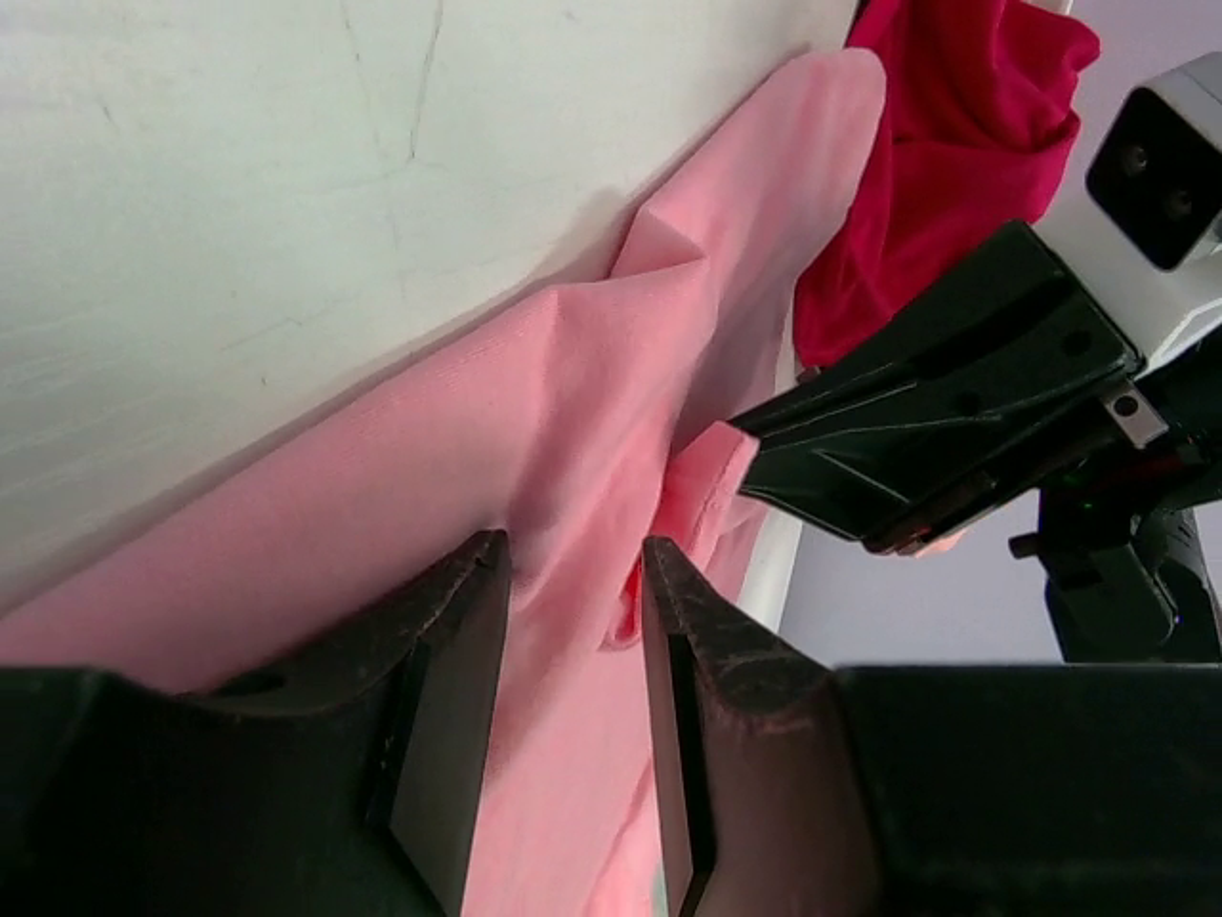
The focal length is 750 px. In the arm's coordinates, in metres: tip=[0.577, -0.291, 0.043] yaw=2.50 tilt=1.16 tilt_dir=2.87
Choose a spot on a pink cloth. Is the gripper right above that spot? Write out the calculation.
Pink cloth: at (541, 428)
Spot straight below the gripper: (516, 534)
Gap right in the image ≈ 0.012 m
Gap up in the image ≈ 0.019 m
Image right, in the arm's axes = (cos(yaw), sin(yaw)) = (cos(2.50), sin(2.50)) = (-0.801, 0.598)
Image up, in the arm's axes = (-sin(yaw), cos(yaw)) = (-0.598, -0.801)
Move = gap right · image right + gap up · image up = 0.012 · (-0.801, 0.598) + 0.019 · (-0.598, -0.801) = (-0.021, -0.008) m
Target = tip + move = (0.577, -0.291) + (-0.021, -0.008) = (0.556, -0.299) m
Length of the move = √((-0.021)² + (-0.008)²) = 0.022 m
Lined up (within 0.02 m)? 0.022 ≥ 0.02, so no
